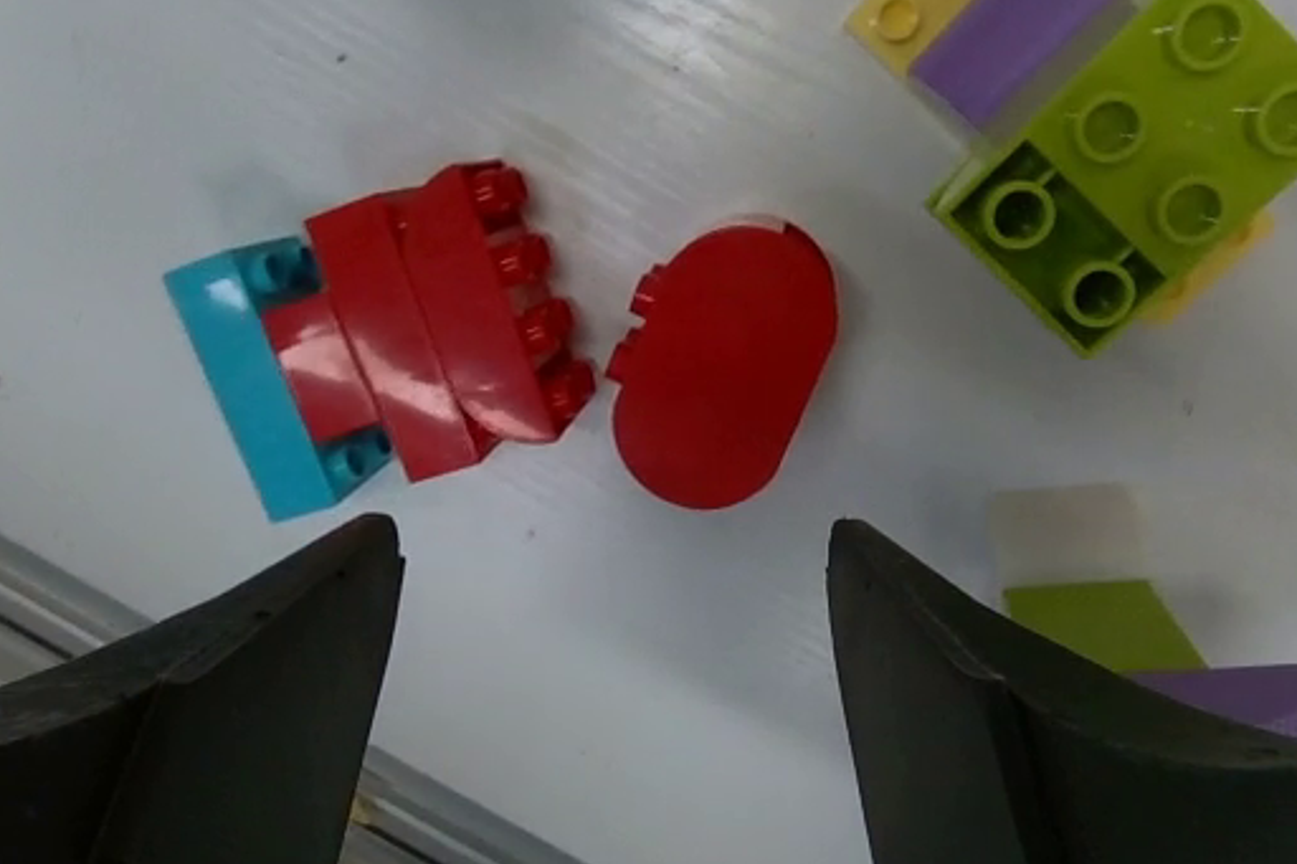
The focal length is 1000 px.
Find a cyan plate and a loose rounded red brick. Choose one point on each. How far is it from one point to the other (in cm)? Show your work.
Cyan plate: at (252, 391), depth ≈ 22.9 cm
Loose rounded red brick: at (728, 361), depth ≈ 20.9 cm
Difference in the image plane ≈ 10.9 cm
Depth difference = 22.9 - 20.9 = 2.0 cm
Straight-line distance = √(difference in the image plane² + depth difference²) = √(10.9² + 2.0²) = 11.1 cm
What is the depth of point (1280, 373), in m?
0.221
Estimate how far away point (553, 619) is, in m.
0.268
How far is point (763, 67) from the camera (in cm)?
22.1
